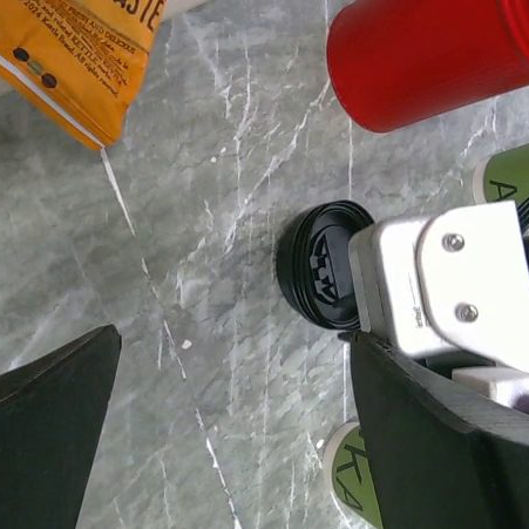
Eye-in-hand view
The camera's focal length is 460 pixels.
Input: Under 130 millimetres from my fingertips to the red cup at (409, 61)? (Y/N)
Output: N
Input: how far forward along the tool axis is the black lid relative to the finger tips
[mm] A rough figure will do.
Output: 132 millimetres ahead.
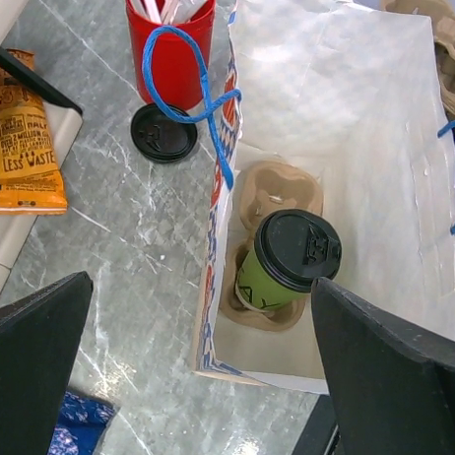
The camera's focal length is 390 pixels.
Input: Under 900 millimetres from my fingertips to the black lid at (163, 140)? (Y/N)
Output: Y
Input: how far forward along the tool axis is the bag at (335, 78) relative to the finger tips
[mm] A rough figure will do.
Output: 276 millimetres ahead.
